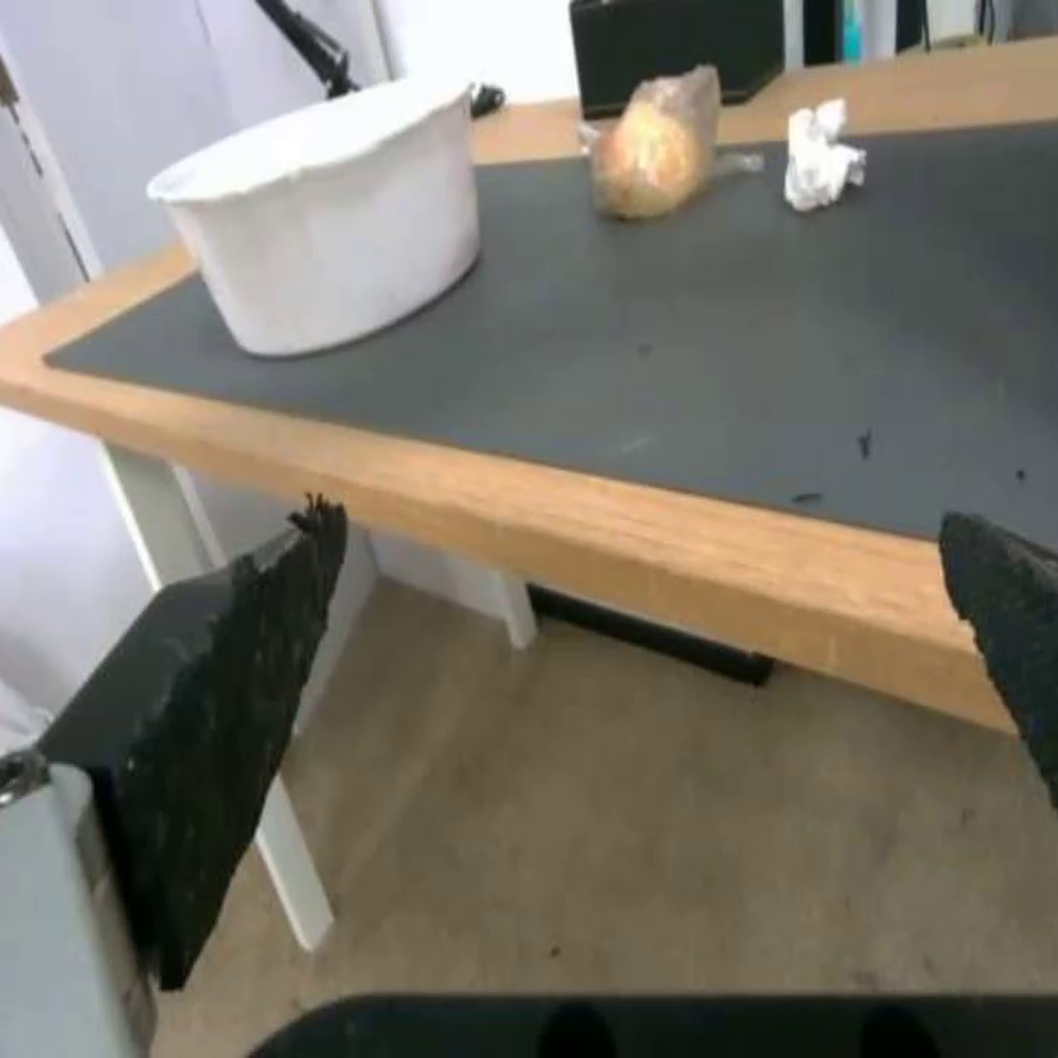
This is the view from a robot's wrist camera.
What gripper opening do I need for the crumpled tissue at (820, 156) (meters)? That'd be about 0.055 meters.
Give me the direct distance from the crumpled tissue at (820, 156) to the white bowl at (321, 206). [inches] My estimate is 12.5 inches.
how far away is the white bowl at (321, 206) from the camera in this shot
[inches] 16.6 inches or so.
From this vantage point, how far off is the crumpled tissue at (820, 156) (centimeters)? Looks like 46.5 centimeters.
